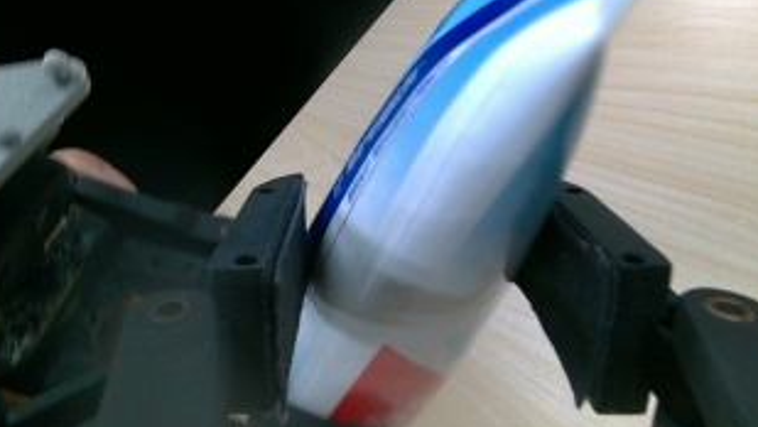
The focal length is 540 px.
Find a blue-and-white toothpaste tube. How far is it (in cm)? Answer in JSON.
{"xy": [437, 202], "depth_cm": 7.7}
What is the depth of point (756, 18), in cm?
27.1
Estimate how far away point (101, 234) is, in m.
0.156
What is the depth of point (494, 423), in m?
0.229
